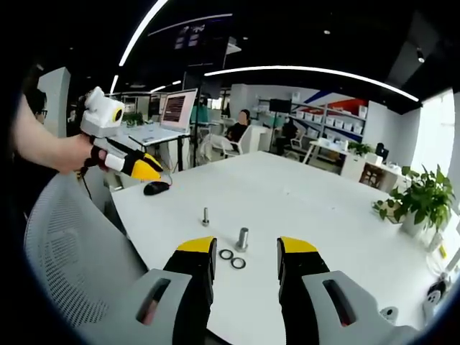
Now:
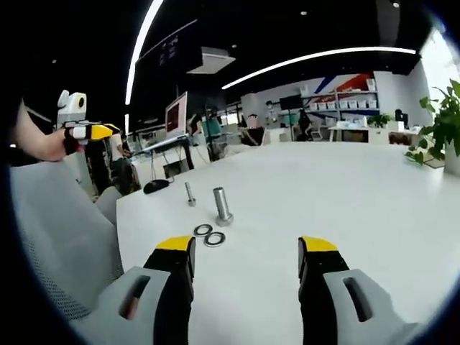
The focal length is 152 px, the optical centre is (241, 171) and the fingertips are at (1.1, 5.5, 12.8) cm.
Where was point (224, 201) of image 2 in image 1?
[246, 237]
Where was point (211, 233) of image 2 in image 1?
[233, 259]
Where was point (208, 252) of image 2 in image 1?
[232, 274]
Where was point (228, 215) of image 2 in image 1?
[245, 245]
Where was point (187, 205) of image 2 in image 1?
[199, 223]
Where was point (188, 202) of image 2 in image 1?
[202, 222]
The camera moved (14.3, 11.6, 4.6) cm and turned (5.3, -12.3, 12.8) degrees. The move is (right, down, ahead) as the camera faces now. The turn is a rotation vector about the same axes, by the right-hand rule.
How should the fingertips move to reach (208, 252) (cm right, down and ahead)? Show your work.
Same point in image 1: (232, 274)
Lens distortion: too large to triangulate
Estimated depth ~ 18.7 cm
Right of the camera ~ -4.5 cm
Down from the camera ~ 11.4 cm
Offset = (right, down, depth) - fingertips = (-4.5, 11.4, 18.7) - (1.1, 5.5, 12.8) = (-5.6, 5.9, 5.9) cm
Between the fingers? no
